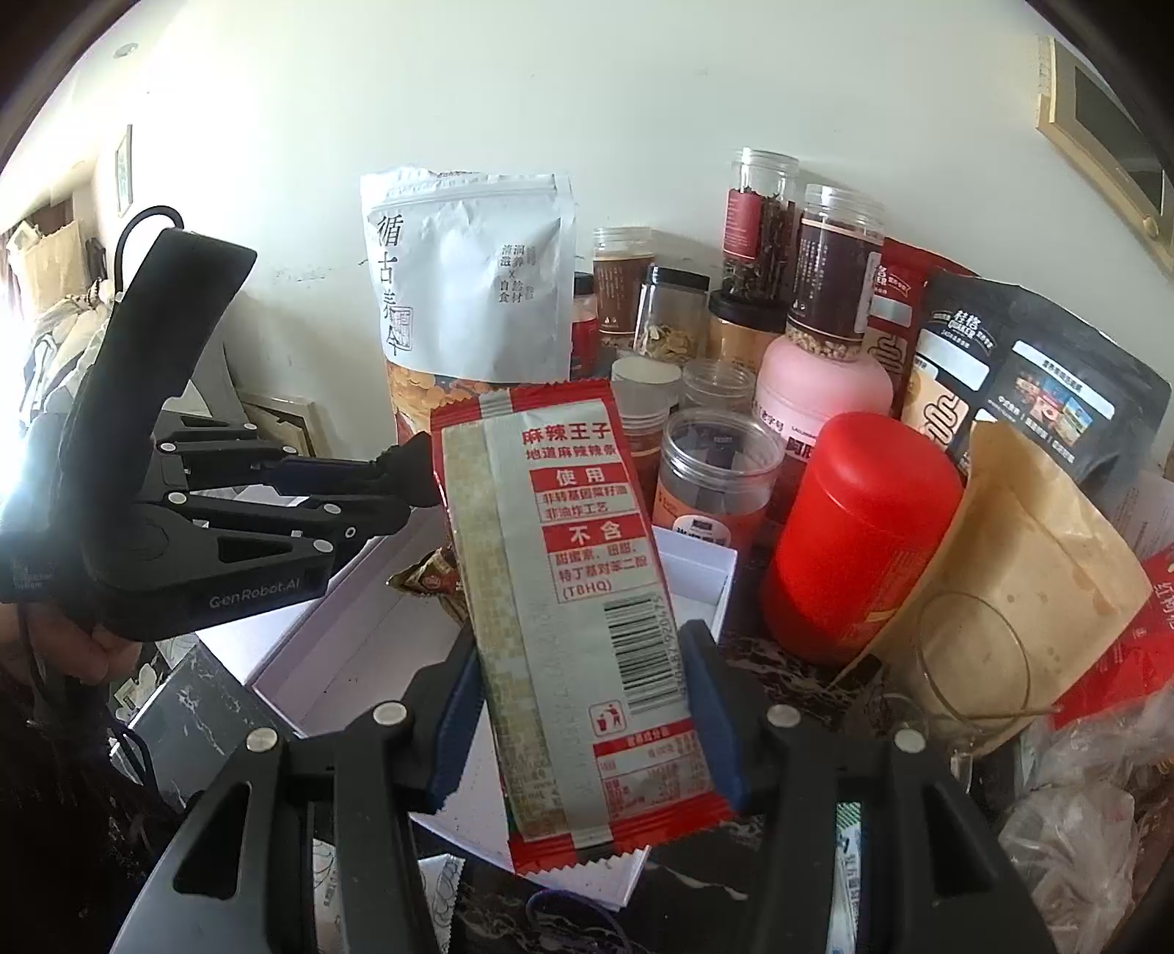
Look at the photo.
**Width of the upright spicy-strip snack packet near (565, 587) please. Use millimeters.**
50

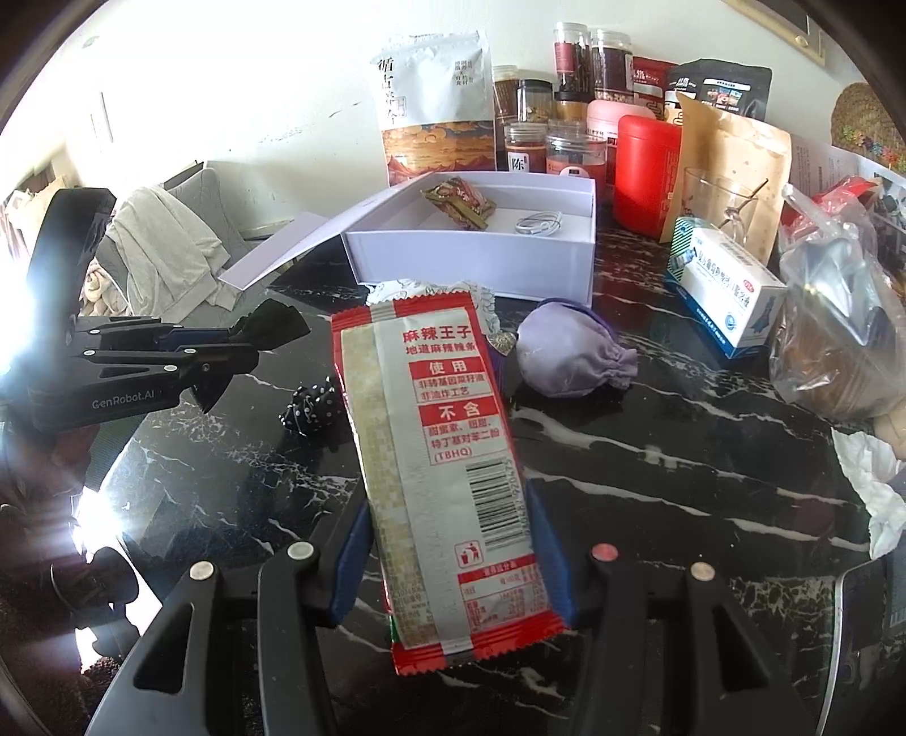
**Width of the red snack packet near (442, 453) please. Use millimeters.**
50

